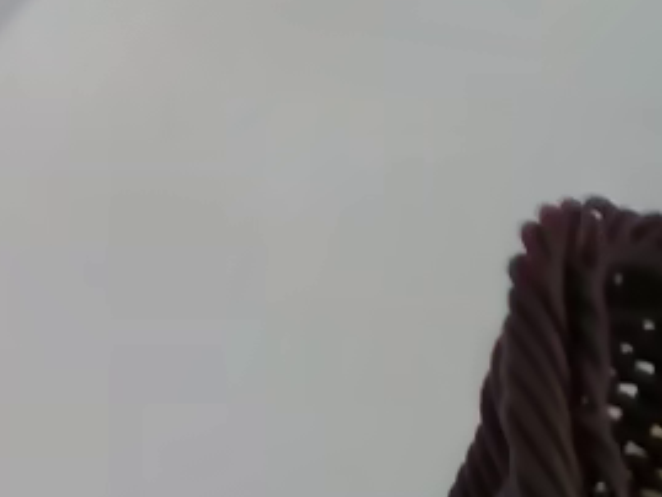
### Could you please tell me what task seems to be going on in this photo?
It isn't clear from this photo, as no object is being visibly handled, though the camera may be moving near the basket.

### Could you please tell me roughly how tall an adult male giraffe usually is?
An adult male giraffe is usually about 5 to 5.5 metres tall.

### which of pixel (468, 67) and pixel (171, 311) does the camera see from farther away
pixel (468, 67)

### How much distance lies between pixel (249, 230) and the spot at (92, 392), point to point?
approximately 83 mm

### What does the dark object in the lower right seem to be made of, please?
Woven cord-like strands, possibly plastic or wicker

### Is the spot at (92, 392) nearer to the camera than pixel (33, 175), or the other way round?
the spot at (92, 392)

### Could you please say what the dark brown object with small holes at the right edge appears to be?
It appears to be a woven basket, only partly in view.

